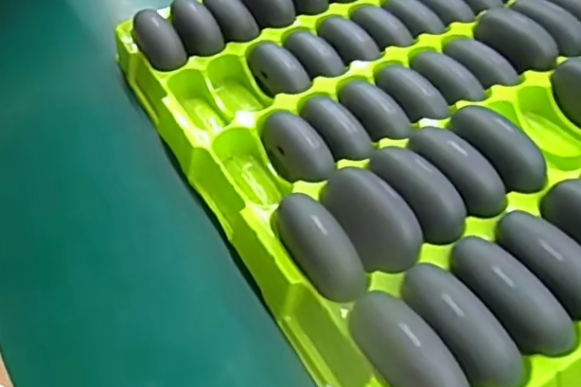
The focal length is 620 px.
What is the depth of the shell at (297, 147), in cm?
38.6
